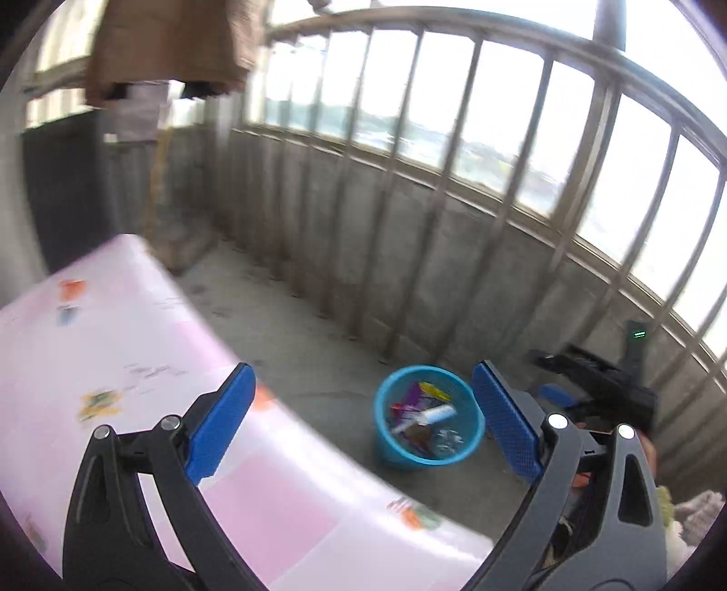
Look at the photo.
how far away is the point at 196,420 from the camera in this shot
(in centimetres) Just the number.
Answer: 6.6
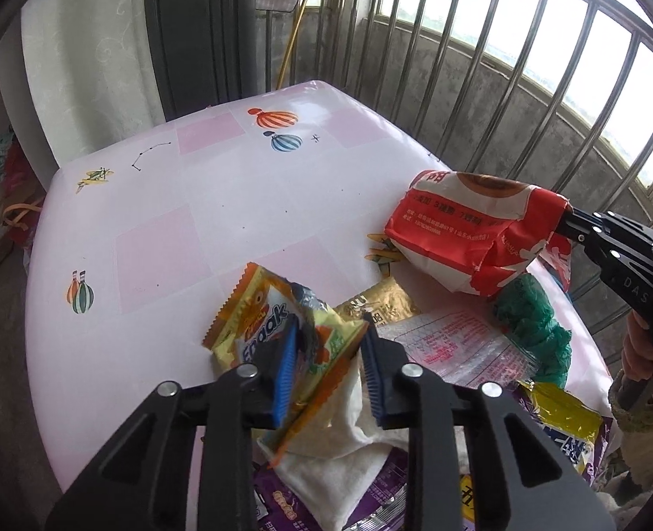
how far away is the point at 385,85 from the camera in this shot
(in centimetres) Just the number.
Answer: 102.3
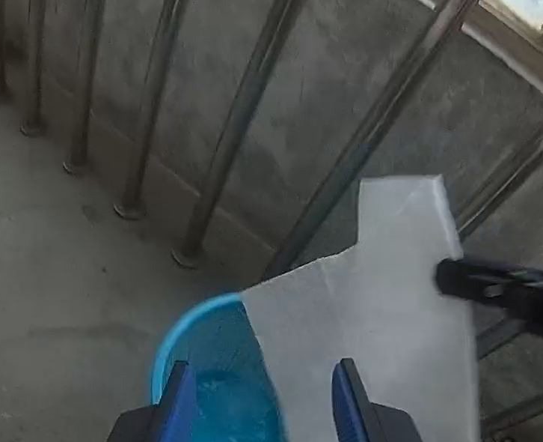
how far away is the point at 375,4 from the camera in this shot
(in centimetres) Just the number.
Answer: 53.2
